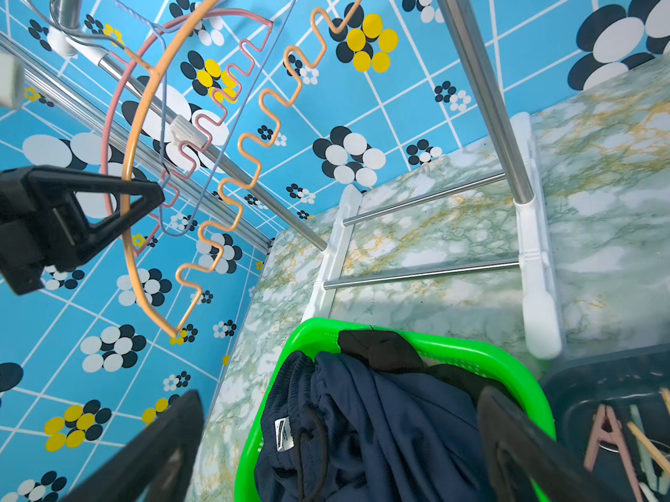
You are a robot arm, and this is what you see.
To face the dark drawstring at (303, 433) head-on, the hand should translate 1.3 inches left and 8.9 inches down.
